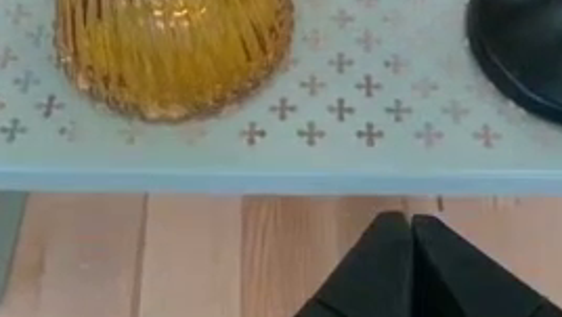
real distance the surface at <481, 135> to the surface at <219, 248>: 0.16 m.
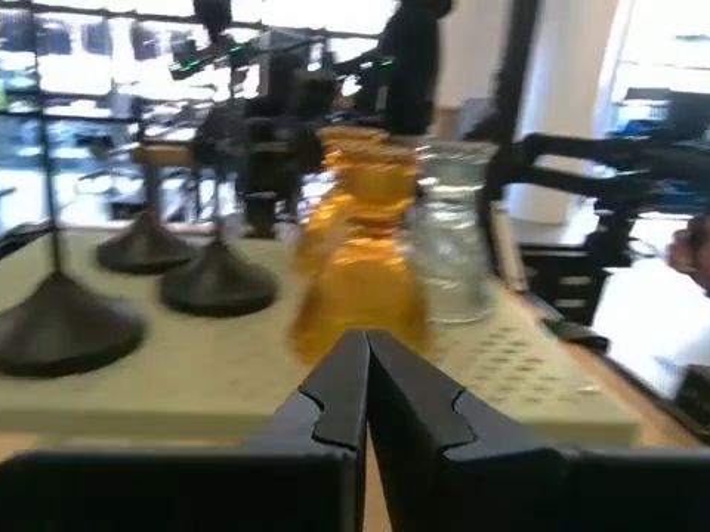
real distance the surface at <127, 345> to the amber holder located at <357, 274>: 0.10 m.
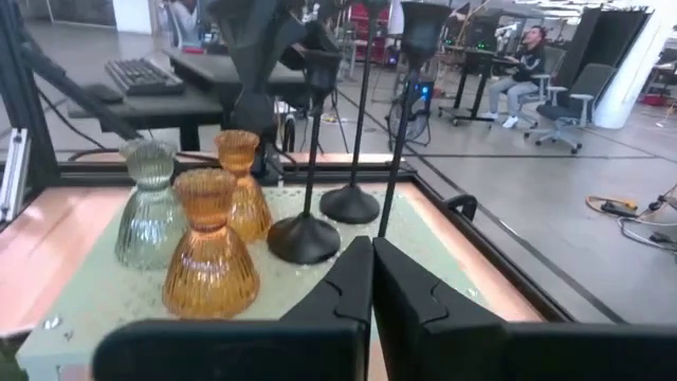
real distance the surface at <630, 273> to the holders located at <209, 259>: 2.86 m.
